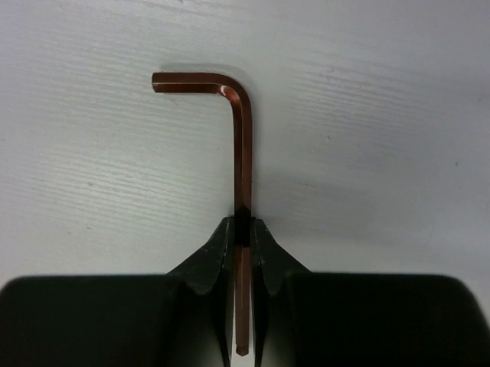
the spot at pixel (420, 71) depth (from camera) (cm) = 12
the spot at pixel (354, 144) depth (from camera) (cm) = 13
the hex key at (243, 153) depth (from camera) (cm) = 13
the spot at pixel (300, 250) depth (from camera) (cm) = 15
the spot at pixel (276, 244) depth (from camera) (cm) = 10
